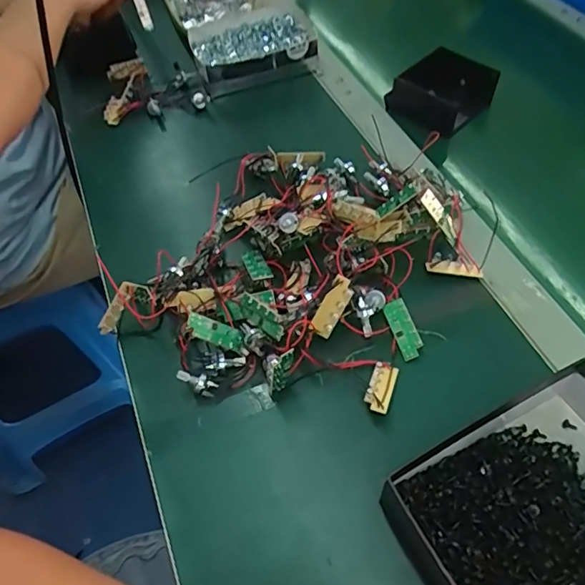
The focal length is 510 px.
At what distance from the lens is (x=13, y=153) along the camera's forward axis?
63.3 centimetres

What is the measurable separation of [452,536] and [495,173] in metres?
0.74

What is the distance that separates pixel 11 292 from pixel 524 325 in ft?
2.11

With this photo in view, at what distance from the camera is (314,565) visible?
322mm

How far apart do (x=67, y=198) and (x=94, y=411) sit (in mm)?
502

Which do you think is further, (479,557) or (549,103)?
(549,103)

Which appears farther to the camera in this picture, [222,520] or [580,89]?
[580,89]

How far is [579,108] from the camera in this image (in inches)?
27.95

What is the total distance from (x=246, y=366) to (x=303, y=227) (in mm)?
125

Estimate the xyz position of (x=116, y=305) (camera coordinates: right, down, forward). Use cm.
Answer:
(-13.7, 1.0, 39.9)

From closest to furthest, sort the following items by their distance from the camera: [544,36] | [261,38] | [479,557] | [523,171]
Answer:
[479,557], [261,38], [544,36], [523,171]

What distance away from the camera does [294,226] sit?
16.56 inches

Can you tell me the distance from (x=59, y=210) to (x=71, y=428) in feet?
1.75

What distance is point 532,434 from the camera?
0.35 metres

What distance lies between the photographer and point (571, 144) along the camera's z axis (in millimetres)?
730

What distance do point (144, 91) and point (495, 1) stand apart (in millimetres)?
576

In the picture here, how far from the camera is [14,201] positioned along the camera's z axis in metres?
0.65

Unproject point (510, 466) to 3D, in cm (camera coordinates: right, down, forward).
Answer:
(14.2, 11.4, 33.4)

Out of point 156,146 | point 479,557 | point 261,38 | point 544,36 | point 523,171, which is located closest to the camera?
point 479,557

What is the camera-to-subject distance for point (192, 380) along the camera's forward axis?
376 mm

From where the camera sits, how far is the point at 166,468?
1.175ft

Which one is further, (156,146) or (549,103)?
(549,103)

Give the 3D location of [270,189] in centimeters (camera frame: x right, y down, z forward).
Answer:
(-2.1, -10.1, 50.3)
